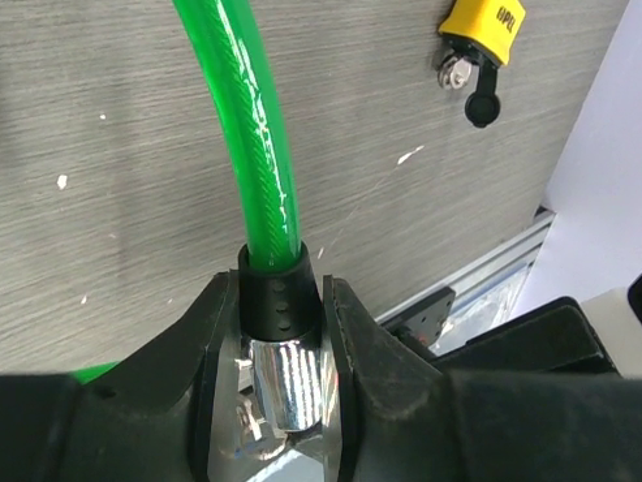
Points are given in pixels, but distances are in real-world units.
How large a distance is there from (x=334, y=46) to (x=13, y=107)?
152mm

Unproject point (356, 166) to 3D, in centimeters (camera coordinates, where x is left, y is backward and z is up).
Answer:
(-2.1, -34.2, 4.6)

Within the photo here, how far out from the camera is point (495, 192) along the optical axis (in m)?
0.524

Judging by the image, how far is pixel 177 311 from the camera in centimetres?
29.6

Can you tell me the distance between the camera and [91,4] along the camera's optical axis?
181 mm

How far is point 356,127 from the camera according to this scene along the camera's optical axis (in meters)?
0.321

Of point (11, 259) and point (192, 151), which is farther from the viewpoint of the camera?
point (192, 151)

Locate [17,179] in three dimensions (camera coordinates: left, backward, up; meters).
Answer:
(0.109, -0.195, 0.022)

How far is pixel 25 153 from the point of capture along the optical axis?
0.192m

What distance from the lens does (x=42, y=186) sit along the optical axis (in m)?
0.203

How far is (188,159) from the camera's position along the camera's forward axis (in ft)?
0.806

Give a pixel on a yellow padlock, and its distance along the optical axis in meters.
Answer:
[483, 28], 0.313 meters

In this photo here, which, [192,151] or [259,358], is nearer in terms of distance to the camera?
[259,358]

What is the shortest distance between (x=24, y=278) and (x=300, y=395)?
13.5 cm

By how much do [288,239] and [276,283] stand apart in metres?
0.011

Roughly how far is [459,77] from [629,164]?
35.7 cm

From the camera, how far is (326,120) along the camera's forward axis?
299 millimetres

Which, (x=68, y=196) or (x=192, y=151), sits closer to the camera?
(x=68, y=196)
